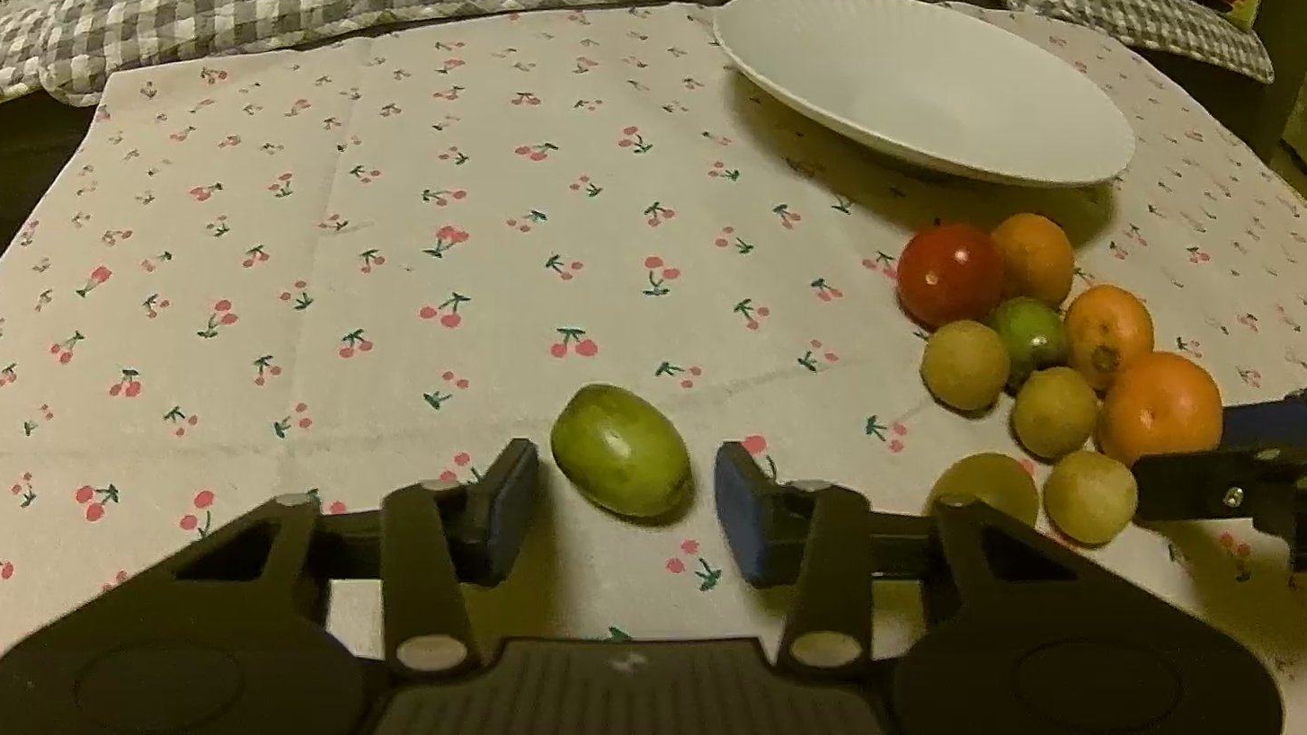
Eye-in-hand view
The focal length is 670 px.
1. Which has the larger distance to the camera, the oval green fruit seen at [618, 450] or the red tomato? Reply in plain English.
The red tomato is further.
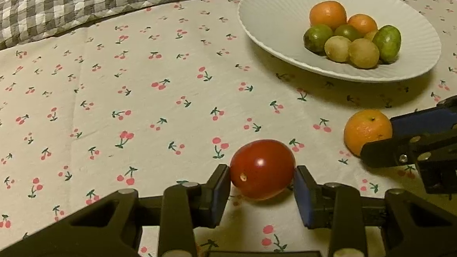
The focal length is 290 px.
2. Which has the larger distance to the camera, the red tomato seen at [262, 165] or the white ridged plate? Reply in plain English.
The white ridged plate is further.
